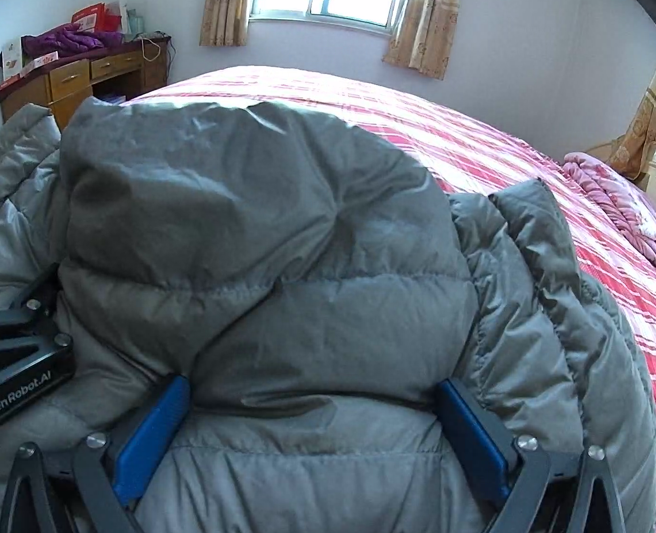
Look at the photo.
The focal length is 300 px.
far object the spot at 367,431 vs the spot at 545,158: The spot at 545,158.
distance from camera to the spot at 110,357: 8.1cm.
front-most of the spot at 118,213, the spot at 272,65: The spot at 118,213.
